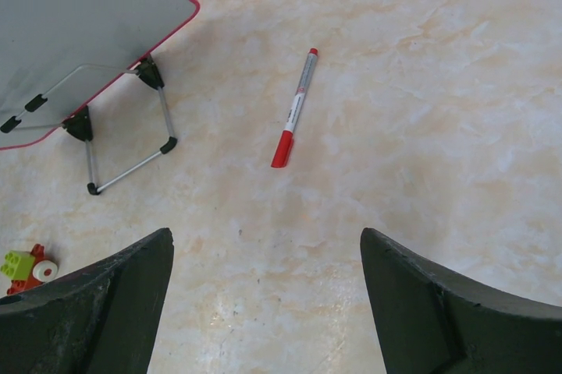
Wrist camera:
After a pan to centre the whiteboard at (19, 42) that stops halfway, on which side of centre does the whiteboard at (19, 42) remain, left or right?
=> left
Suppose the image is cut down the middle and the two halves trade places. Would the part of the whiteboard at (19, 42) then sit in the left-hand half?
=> no
